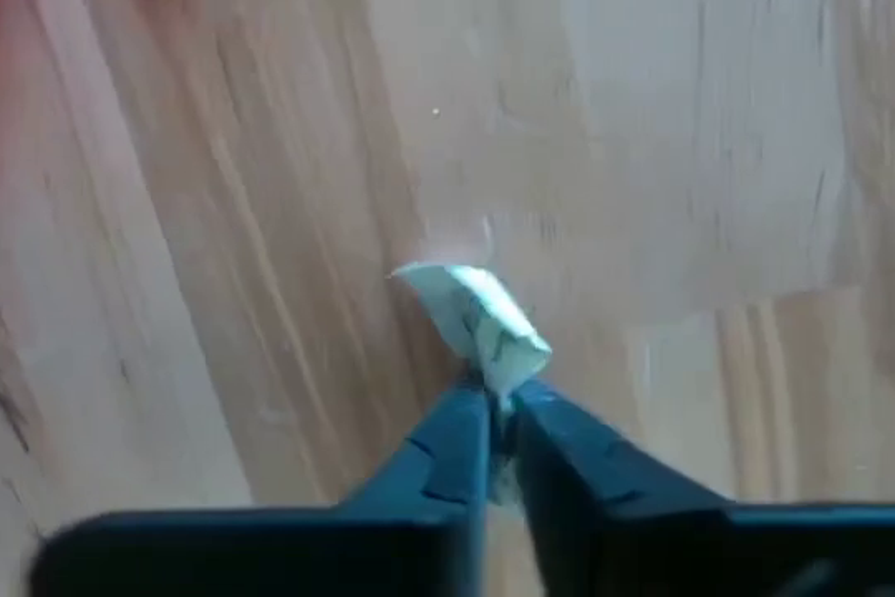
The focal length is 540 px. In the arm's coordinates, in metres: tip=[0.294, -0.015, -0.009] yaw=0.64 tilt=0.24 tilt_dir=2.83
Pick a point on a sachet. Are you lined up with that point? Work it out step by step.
Sachet: pixel (488, 367)
Going straight down, the gripper lands at: (504, 387)
Error right in the picture: about -0.003 m
Error up in the picture: about 0.006 m
Picture right, in the arm's axes = (cos(yaw), sin(yaw)) = (cos(0.64), sin(0.64)) = (0.802, 0.597)
Picture up, in the arm's axes = (-sin(yaw), cos(yaw)) = (-0.597, 0.802)
Move = error right * picture right + error up * picture up = -0.003 * (0.802, 0.597) + 0.006 * (-0.597, 0.802) = (-0.006, 0.003) m
New position = tip + move = (0.294, -0.015) + (-0.006, 0.003) = (0.288, -0.012) m
Distance to move = sqrt((-0.006)^2 + 0.003^2) = 0.007 m
Lined up (within 0.02 m)? 0.007 < 0.02, so yes
